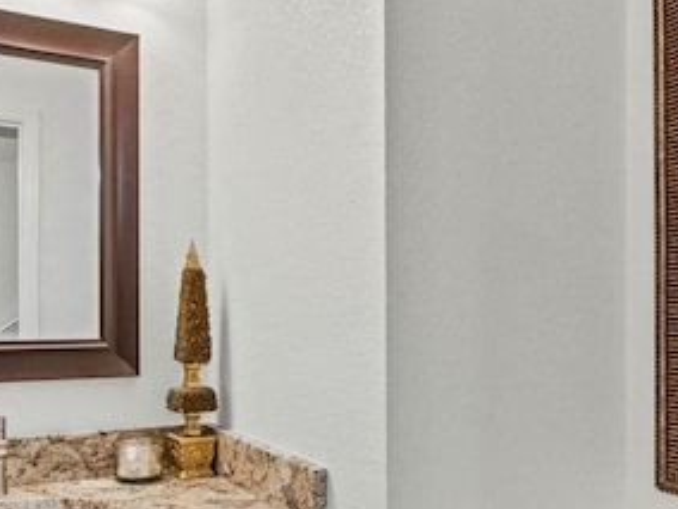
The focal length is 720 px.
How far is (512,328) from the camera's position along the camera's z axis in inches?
49.3

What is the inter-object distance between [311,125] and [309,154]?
0.05 metres

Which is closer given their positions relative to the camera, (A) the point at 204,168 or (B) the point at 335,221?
(B) the point at 335,221

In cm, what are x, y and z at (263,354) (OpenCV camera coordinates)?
(-16, 21, 146)

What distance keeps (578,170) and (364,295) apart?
0.49 meters

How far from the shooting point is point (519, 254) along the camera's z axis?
127cm

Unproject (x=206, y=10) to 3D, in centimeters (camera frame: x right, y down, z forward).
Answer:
(-32, -58, 178)

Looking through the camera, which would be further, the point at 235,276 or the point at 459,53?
the point at 235,276

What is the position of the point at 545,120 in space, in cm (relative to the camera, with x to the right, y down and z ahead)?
(36, -23, 133)

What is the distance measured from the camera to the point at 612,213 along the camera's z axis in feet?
4.61

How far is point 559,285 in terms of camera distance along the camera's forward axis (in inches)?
51.9

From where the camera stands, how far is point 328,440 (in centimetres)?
125

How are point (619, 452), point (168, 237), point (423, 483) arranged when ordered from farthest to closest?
point (168, 237)
point (619, 452)
point (423, 483)

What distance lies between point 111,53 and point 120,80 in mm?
60

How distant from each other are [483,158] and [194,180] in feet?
2.52

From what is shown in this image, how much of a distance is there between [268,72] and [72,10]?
50 centimetres

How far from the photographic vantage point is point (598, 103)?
1403mm

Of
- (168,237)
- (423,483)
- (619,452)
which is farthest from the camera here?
(168,237)

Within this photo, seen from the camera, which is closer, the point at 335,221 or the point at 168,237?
the point at 335,221

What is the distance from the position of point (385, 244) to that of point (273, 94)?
501mm

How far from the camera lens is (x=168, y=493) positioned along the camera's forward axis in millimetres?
1427

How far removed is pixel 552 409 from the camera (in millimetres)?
1288

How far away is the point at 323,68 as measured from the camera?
4.29ft
